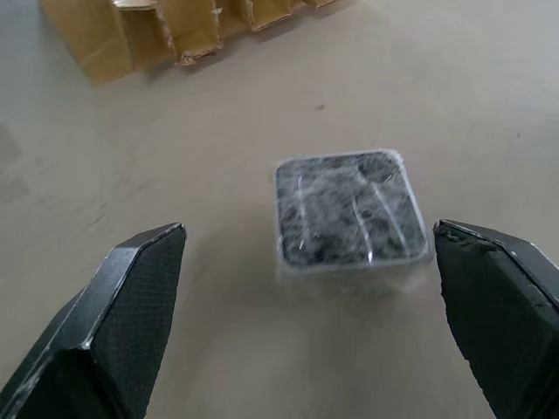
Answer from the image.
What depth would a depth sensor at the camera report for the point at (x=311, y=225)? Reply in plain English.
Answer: Around 10.2 cm.
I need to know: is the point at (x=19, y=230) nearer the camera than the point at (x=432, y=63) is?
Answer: Yes.
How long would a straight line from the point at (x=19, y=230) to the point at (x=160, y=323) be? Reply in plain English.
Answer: It comes to 9.4 cm.
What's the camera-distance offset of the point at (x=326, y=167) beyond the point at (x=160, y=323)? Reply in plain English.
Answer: 3.7 cm farther.
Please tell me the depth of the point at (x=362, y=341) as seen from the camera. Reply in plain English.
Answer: The camera is 10.0 cm from the point at (x=362, y=341).
